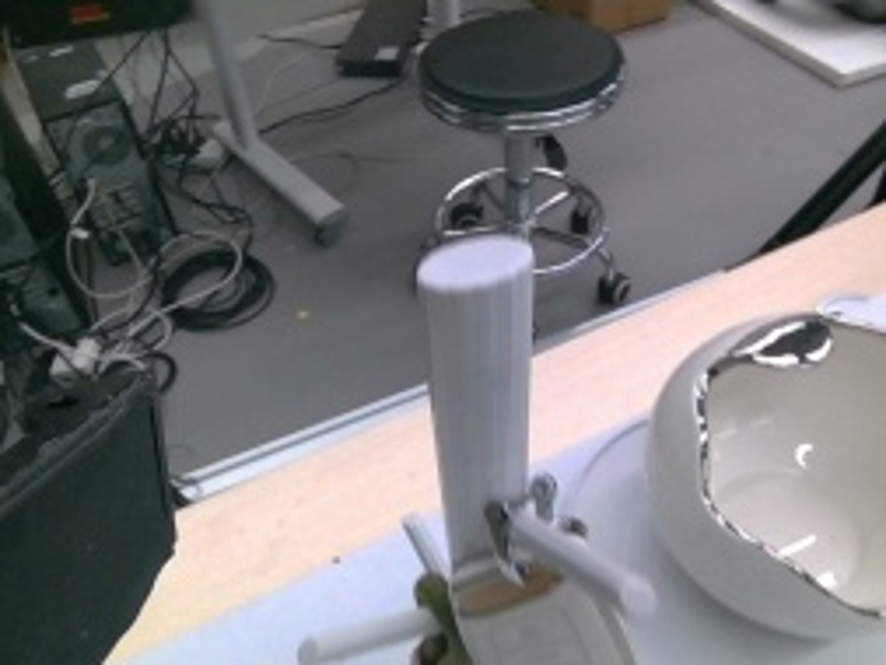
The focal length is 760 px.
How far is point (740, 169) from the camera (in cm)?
171.6
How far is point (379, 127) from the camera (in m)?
1.919
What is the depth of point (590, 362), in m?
0.485
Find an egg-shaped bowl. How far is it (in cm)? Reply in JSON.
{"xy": [782, 467], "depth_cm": 35.8}
